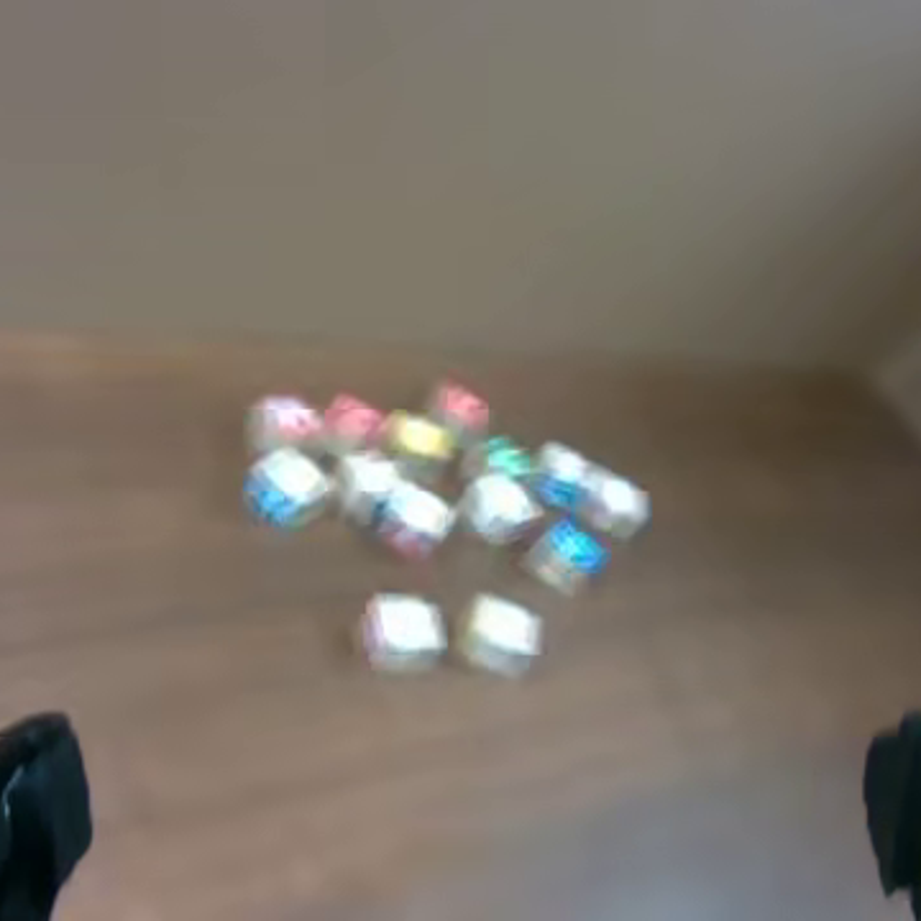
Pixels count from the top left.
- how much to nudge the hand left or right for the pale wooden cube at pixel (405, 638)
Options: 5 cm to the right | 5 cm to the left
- 5 cm to the left
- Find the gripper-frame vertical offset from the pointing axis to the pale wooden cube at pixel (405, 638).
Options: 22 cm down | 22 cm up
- 22 cm down
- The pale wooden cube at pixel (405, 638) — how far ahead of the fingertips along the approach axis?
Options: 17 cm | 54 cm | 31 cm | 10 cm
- 31 cm
